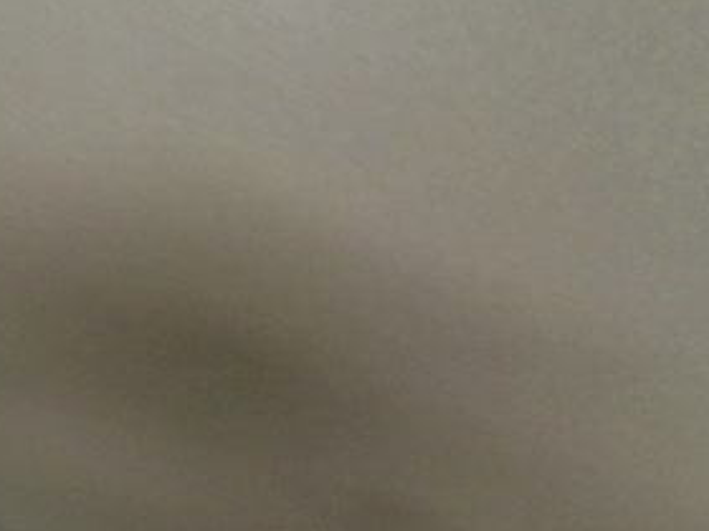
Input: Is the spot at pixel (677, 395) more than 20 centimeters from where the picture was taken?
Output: yes
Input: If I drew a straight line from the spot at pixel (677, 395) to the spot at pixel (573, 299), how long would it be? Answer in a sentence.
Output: The distance is about 3.6 centimeters.
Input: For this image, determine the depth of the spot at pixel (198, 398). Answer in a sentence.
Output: Its depth is about 22.7 centimeters.
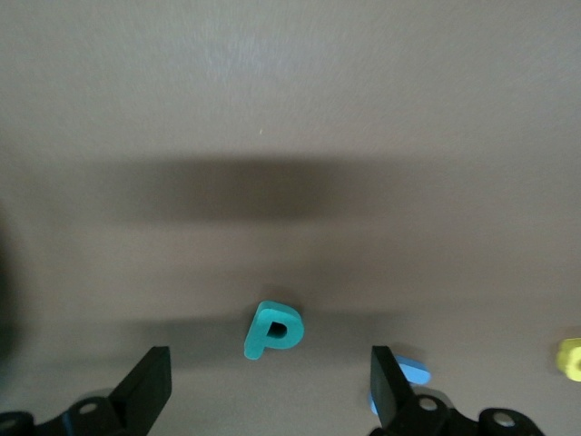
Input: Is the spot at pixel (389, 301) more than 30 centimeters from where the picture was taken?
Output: no
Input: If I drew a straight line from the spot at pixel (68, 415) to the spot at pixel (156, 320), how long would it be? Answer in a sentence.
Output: The distance is about 7.7 centimeters.
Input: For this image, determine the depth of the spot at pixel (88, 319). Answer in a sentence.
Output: Its depth is about 17.4 centimeters.
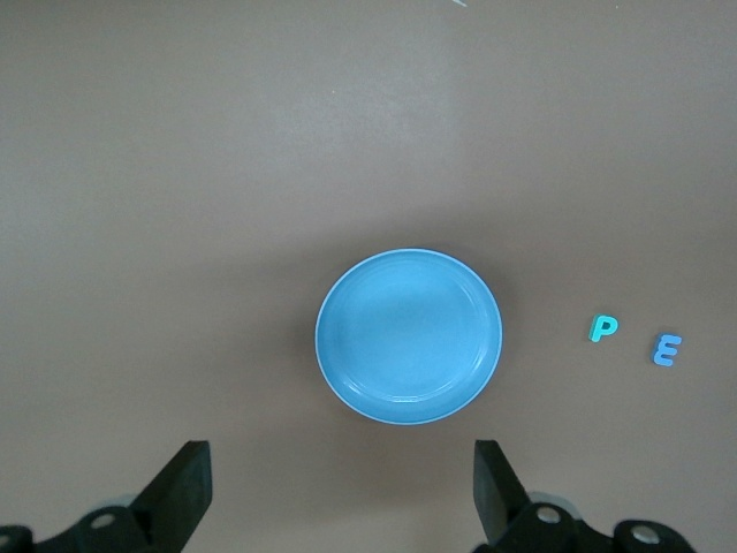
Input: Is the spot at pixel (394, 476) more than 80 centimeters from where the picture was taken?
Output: no
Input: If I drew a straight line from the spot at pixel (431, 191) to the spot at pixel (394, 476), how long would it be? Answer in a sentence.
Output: The distance is about 34.1 centimeters.
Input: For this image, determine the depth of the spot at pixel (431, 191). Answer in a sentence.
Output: Its depth is about 46.2 centimeters.
